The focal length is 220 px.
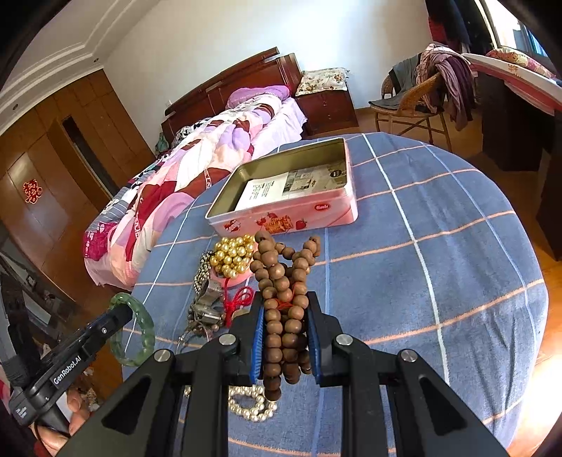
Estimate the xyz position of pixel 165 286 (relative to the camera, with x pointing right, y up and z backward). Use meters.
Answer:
(-0.179, -0.068, -0.290)

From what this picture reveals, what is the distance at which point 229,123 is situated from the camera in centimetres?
102.8

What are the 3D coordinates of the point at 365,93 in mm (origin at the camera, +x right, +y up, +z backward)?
(888, 1598, -1797)

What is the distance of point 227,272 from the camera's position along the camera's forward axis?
240mm

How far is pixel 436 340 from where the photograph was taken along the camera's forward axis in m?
0.117

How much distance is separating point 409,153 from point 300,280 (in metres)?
0.291

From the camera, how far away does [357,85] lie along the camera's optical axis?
68.86 inches

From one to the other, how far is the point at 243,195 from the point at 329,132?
75.95 inches

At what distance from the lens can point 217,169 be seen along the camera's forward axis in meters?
0.765

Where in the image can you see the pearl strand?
[251, 404]

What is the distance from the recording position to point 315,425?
0.367 ft

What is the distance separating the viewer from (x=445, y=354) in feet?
0.347

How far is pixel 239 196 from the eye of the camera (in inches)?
14.61

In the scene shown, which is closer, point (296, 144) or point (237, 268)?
point (237, 268)

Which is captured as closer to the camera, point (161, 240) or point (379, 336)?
point (379, 336)

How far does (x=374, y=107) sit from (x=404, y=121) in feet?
0.874

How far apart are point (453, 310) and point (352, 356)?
12.2 centimetres

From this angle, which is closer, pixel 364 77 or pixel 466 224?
pixel 466 224
